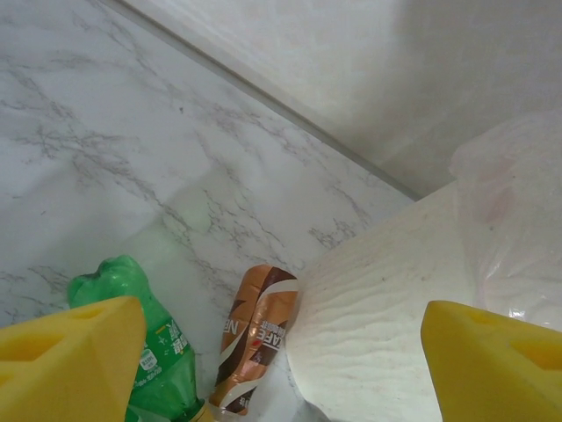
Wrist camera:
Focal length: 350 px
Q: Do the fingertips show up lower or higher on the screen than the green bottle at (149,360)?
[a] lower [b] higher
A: [b]
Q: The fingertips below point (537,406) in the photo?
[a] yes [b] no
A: [b]
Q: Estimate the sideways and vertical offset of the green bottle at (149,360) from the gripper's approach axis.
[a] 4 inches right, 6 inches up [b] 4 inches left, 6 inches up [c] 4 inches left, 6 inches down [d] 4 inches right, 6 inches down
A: [c]
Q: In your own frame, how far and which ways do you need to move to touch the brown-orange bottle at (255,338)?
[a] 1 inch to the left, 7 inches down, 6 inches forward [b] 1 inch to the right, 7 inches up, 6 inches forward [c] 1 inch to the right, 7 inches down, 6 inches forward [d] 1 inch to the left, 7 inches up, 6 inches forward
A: [a]
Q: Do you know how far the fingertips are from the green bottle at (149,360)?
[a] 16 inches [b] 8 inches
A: [b]
